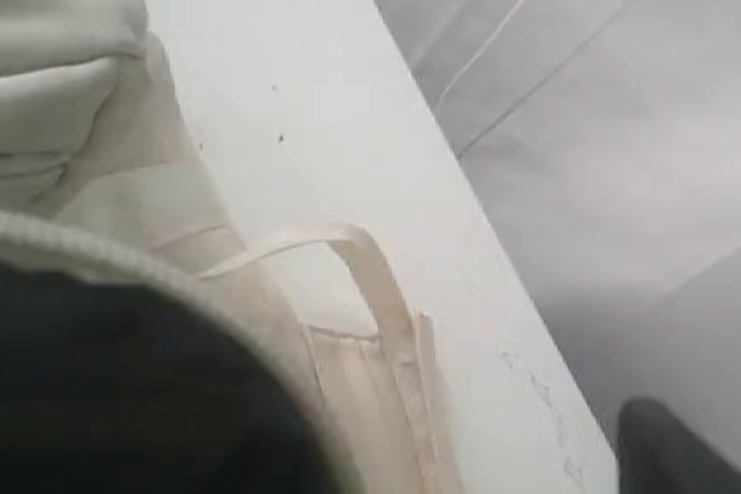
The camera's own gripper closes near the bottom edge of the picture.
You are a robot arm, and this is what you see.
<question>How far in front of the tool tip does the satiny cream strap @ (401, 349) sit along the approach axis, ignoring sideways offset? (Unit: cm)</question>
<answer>29.6 cm.</answer>
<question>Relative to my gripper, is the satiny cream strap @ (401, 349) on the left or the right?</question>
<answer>Left.</answer>
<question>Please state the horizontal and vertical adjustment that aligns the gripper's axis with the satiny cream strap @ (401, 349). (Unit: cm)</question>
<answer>Left 2.4 cm, down 13.3 cm.</answer>
